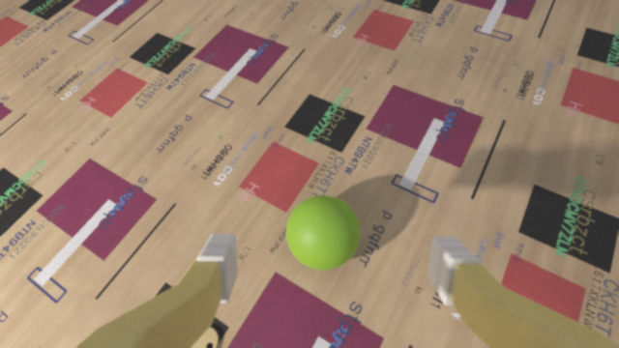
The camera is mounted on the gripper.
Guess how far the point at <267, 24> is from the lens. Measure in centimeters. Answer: 32.9cm
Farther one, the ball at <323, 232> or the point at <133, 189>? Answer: the point at <133, 189>
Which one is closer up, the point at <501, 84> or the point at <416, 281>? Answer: the point at <416, 281>
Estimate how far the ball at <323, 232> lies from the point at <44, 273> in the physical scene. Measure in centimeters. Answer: 18.8cm
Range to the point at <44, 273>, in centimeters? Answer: 22.2cm
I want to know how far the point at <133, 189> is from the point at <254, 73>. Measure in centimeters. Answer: 13.6cm
